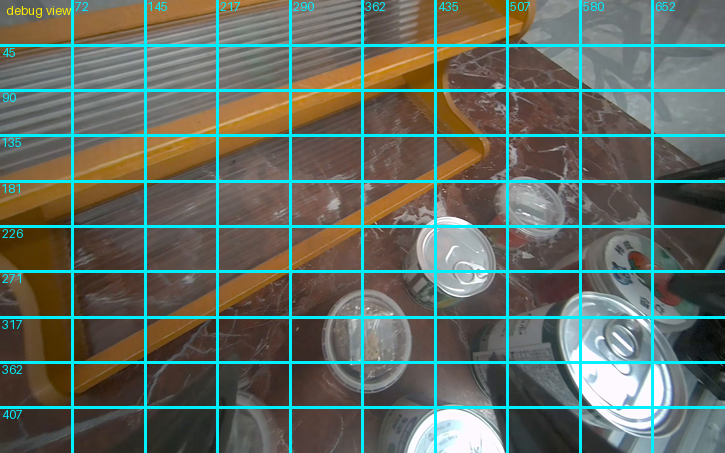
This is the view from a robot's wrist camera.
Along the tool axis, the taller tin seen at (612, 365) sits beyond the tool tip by 1.6 inches.
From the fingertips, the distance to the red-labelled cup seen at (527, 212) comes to 10.2 inches.
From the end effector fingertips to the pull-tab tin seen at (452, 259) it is 6.7 inches.
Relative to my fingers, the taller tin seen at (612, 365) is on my right.
